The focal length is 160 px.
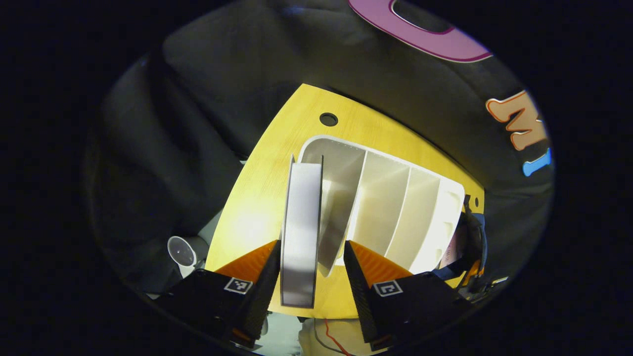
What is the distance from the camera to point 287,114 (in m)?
0.393

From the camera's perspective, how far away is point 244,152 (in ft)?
2.147

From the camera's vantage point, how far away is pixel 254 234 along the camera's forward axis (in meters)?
0.300

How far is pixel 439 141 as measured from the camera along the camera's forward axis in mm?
428

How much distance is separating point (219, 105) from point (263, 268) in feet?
1.574

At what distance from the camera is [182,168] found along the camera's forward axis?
42.5cm

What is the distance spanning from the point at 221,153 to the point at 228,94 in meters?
0.306

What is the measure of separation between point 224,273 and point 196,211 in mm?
825

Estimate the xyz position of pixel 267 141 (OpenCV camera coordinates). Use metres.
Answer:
(-0.121, -0.113, 0.361)

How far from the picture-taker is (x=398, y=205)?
0.225 meters

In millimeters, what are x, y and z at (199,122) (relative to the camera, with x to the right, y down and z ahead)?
(-368, -210, 362)

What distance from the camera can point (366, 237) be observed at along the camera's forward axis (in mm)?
293

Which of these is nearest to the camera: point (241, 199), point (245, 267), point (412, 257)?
point (245, 267)

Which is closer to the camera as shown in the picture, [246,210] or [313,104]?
[246,210]

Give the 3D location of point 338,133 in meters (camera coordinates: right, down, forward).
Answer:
(0.059, -0.152, 0.414)

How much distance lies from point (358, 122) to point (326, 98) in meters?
0.135

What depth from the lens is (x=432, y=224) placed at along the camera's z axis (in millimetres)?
231

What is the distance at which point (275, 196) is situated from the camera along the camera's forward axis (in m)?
0.331

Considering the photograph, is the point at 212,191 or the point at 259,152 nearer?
the point at 259,152

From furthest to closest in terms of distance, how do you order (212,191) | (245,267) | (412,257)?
(212,191) > (412,257) > (245,267)

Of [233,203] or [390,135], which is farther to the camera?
[390,135]

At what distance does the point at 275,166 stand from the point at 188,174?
0.423 metres

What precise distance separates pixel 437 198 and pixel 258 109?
0.567 metres
